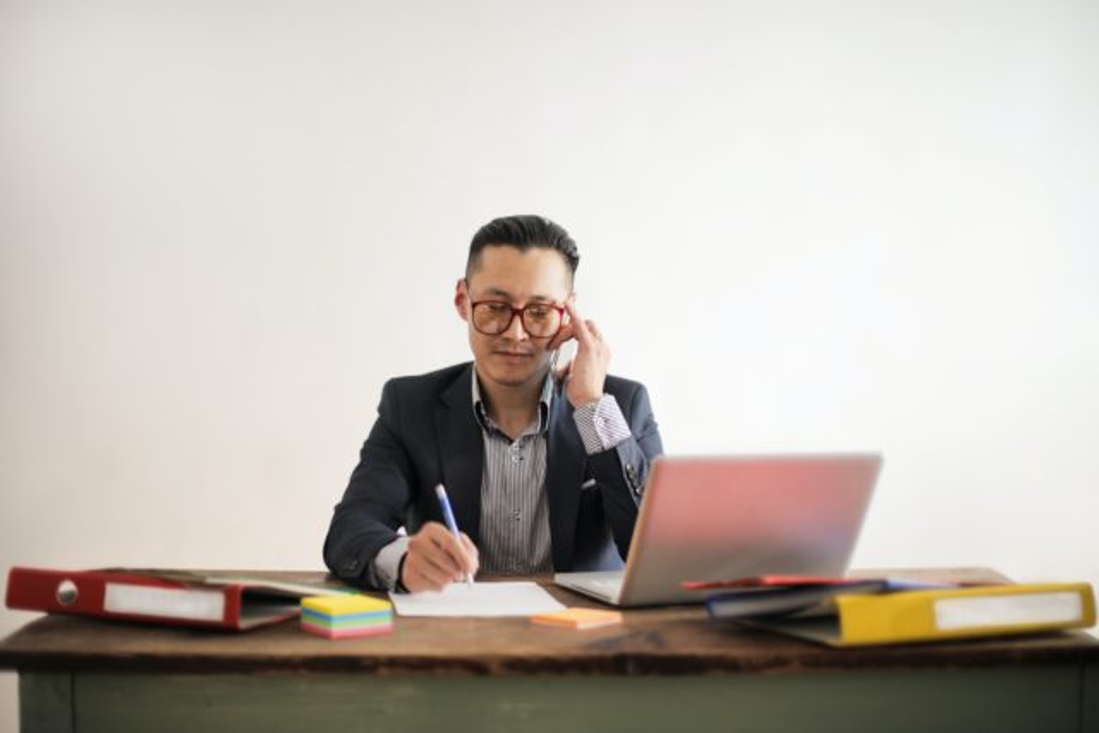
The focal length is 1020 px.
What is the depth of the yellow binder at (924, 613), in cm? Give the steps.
Edges: (755, 623), (1095, 599)
Physical size ≈ 37.8 cm
Apparent size = √((1095 - 755)² + (623 - 599)²) = 341 px
Distance from the camera = focal length × physical size / apparent size = 1020 × 37.8 / 341 = 113.1 cm
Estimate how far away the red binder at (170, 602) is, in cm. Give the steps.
Edges: (6, 585), (301, 608)
Physical size ≈ 33.9 cm
Apparent size = √((301 - 6)² + (608 - 585)²) = 296 px
Distance from the camera = focal length × physical size / apparent size = 1020 × 33.9 / 296 = 116.8 cm
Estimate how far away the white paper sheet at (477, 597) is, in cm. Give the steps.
Edges: (391, 603), (554, 598)
Physical size ≈ 22.0 cm
Apparent size = √((554 - 391)² + (603 - 598)²) = 163 px
Distance from the camera = focal length × physical size / apparent size = 1020 × 22.0 / 163 = 137.7 cm
